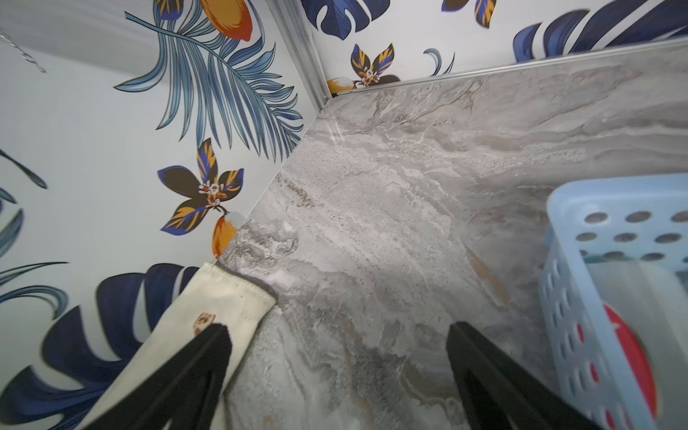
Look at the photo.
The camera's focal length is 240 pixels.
<question>Is it the case that point (518, 280) is closer to the camera than point (366, 115)? Format: JSON</question>
<answer>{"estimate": true}</answer>
<question>Relative to the camera, is point (65, 92) nearer than point (186, 73)? Format: JSON</question>
<answer>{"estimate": true}</answer>
<question>What's the depth to point (270, 43) (cm)? Format: JSON</question>
<answer>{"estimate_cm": 41.5}</answer>
<question>Given 33 cm, is point (409, 207) nearer the camera than that? Format: JSON</question>
<answer>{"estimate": true}</answer>
<question>camera to point (149, 72) distance pls
Measure in cm. Format: JSON</question>
<answer>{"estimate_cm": 28.0}</answer>
